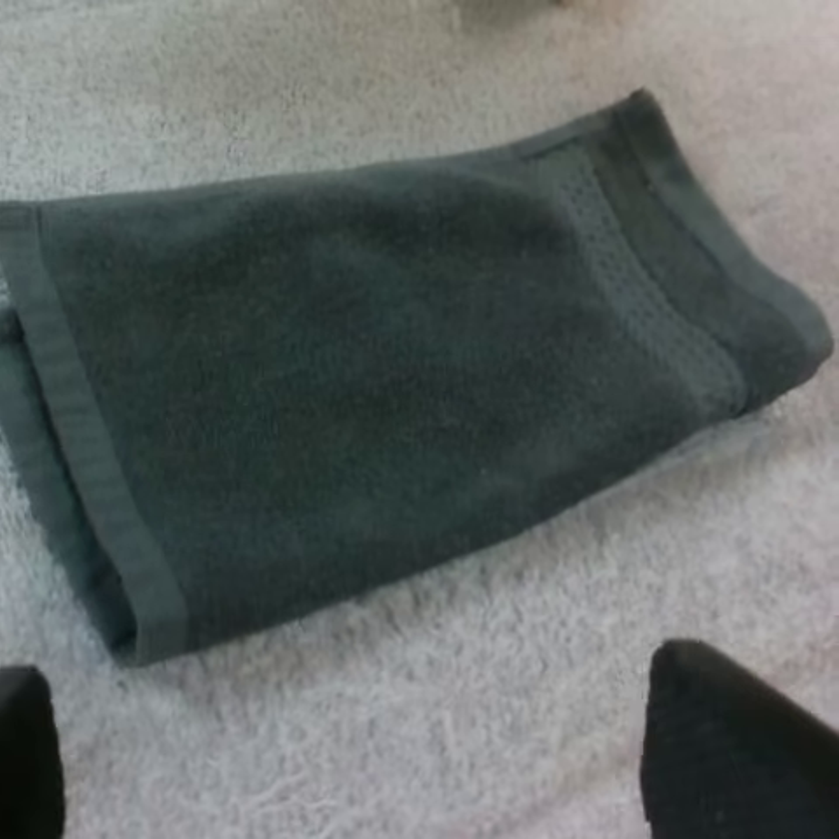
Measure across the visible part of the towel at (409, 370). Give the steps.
Real size ≈ 14.1 cm
Opposite edges: (344, 171), (470, 551)
Apparent size = sqrt((470 - 344)^2 + (551 - 171)^2) = 400 px
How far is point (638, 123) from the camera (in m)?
0.441
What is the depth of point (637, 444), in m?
0.376
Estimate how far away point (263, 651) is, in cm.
30.0
